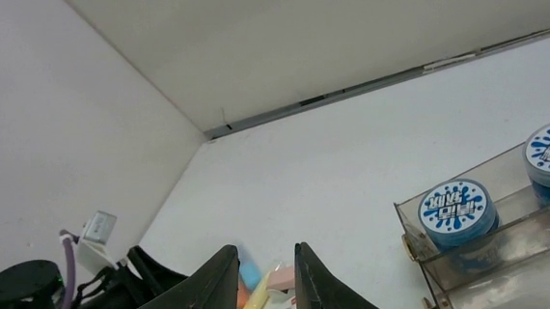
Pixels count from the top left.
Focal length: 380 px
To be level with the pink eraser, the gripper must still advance 14.9 cm.
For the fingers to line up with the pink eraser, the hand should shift 1.0 cm right.
